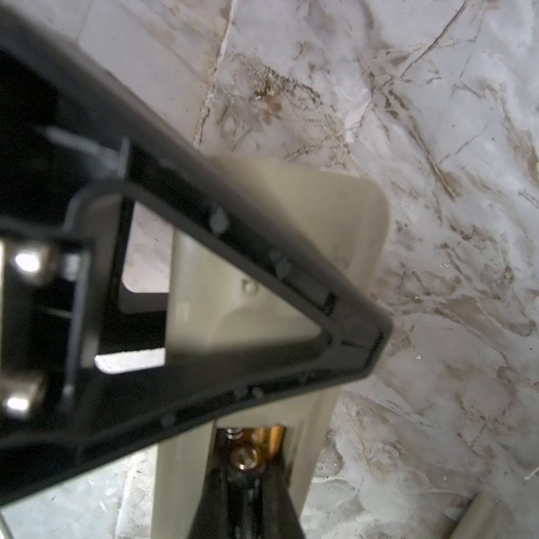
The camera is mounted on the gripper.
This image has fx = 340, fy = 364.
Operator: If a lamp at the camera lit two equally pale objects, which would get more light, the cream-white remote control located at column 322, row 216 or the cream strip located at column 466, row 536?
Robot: The cream-white remote control
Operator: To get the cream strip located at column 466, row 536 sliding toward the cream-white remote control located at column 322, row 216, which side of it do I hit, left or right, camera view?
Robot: Right
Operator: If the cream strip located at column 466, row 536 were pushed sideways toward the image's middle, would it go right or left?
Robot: Left
